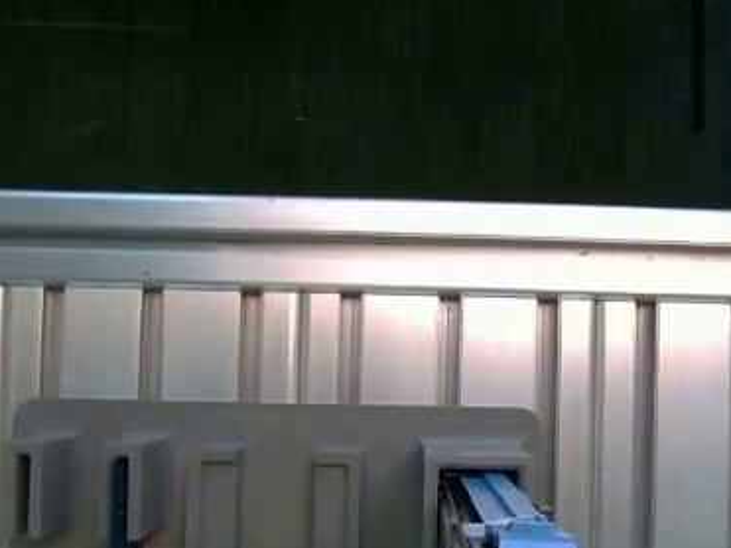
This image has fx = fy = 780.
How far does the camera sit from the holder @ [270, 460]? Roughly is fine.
30 cm
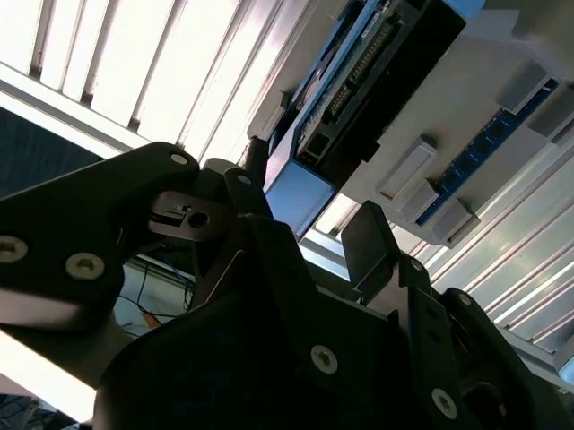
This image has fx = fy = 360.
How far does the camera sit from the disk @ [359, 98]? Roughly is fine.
12 cm
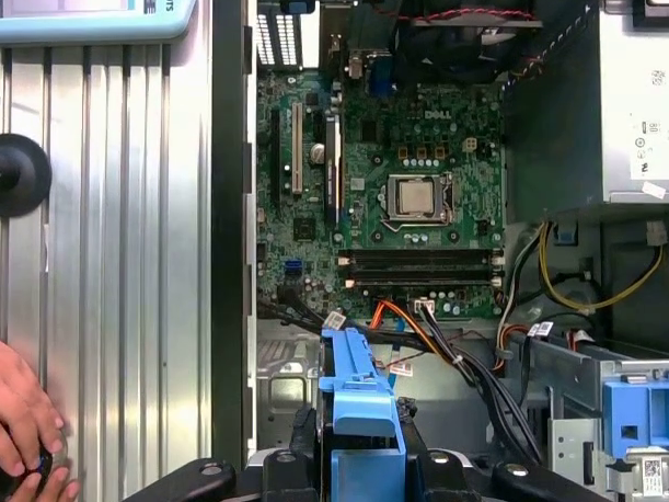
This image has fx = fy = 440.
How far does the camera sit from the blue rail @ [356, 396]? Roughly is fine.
13 cm
